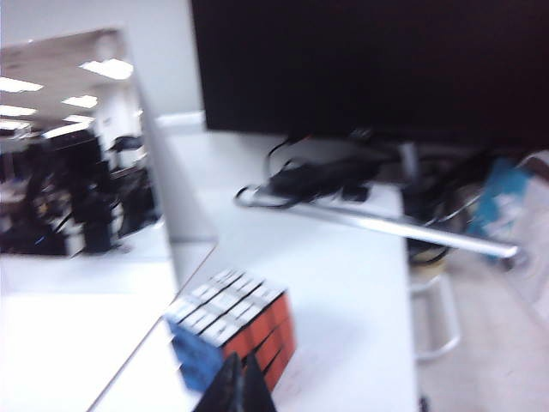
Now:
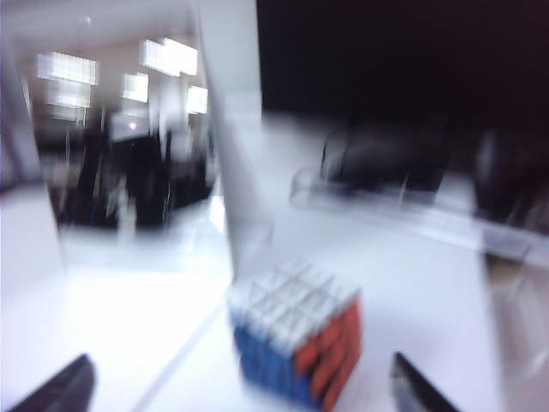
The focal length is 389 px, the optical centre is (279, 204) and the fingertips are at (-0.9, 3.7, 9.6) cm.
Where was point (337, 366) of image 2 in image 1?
[269, 361]
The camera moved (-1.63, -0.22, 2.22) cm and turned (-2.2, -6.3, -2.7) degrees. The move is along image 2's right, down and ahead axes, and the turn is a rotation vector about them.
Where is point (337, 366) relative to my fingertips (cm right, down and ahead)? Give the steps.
Same point in image 1: (269, 361)
Lens distortion: small
Corrected for the turn = (269, 361) rotated by (2.2, 6.3, 2.7) degrees = (305, 345)
Parallax in x = 305 − 337 = -32 px
Pixels from centre = 305 − 279 = 26 px
Depth = (focal length × move right − pixels from centre × move ahead) / parallax = (389 × (-1.63) − 26 × 2.22) / (-32) = (-634.07 − 57.72) / (-32) = -691.79 / (-32) = 21.6 cm
Right of the camera = (x − centre x) × depth / focal length = (337 − 279) × 21.6 / 389 = 3.2 cm
Down from the camera = (y − centre y) × depth / focal length = (366 − 204) × 21.6 / 389 = 9.0 cm
From the fingertips = (right, down, depth) − fingertips = (3.2, 9.0, 21.6) − (-0.9, 3.7, 9.6) = (4.1, 5.3, 12.0) cm
Between the fingers? no
